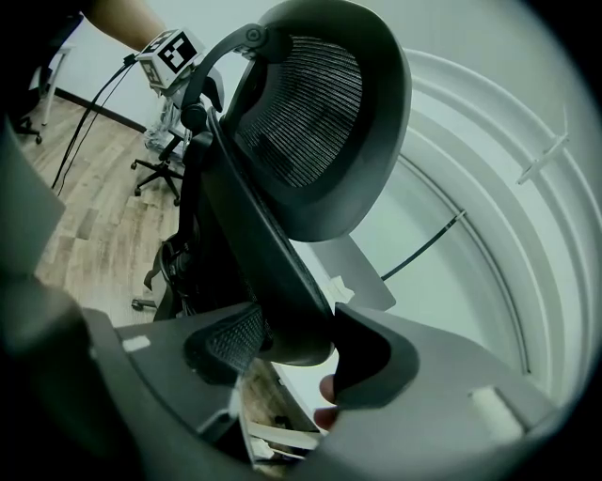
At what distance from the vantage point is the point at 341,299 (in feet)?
2.179

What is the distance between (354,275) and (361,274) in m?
0.039

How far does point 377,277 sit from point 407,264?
14.61 inches

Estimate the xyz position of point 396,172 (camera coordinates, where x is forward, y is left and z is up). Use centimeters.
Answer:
(93.3, -73.8, 51.0)

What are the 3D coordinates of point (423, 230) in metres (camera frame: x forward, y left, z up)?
(0.798, -0.834, 0.048)

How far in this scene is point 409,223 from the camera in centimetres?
85.2

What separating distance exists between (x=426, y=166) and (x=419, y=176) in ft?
0.285

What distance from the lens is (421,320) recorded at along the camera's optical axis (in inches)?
27.30

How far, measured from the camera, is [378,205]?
0.972 metres

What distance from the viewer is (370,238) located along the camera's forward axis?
0.972 metres

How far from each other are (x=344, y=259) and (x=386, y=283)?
1.366 feet

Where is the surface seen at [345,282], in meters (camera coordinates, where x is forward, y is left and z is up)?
(0.721, -0.233, -0.239)

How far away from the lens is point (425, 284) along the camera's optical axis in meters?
0.735

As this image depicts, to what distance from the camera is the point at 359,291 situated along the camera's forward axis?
0.683m

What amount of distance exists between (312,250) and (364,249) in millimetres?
411

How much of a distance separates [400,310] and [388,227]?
58.0 centimetres

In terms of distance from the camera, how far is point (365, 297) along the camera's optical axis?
66.6 centimetres

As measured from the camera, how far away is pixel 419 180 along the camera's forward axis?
84.4cm
